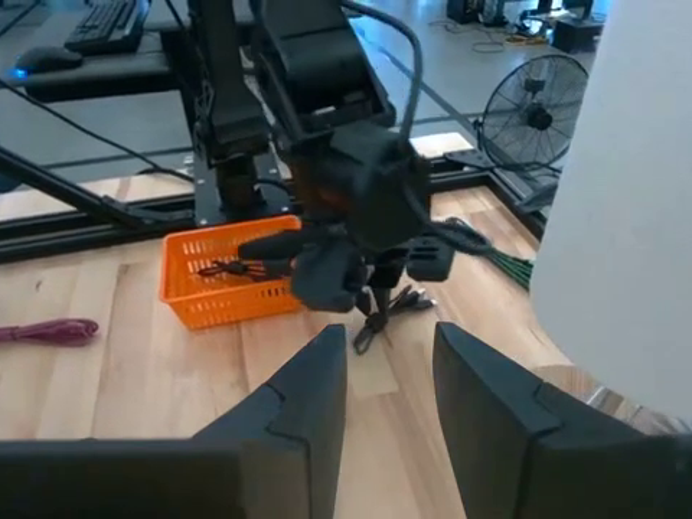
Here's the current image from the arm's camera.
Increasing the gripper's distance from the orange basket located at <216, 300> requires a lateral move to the right.
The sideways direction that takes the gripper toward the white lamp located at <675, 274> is right.
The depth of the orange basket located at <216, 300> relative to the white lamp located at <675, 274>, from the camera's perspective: farther.
